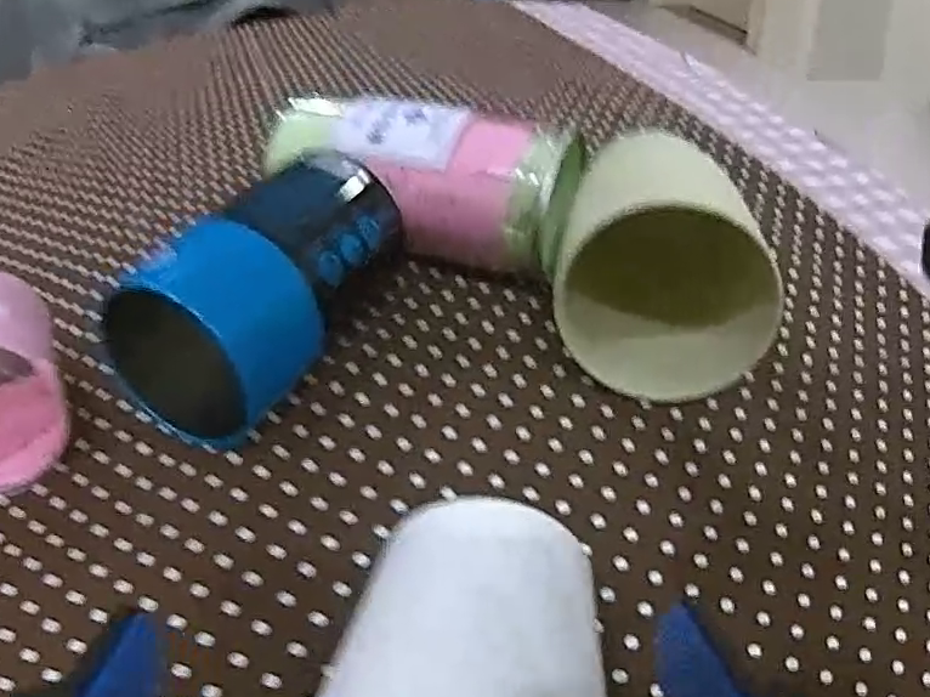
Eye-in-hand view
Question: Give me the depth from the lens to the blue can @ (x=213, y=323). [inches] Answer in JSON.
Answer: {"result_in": 8}

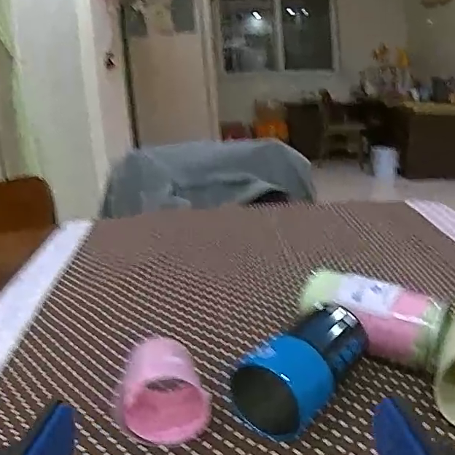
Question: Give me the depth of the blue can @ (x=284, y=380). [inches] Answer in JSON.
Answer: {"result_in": 11}

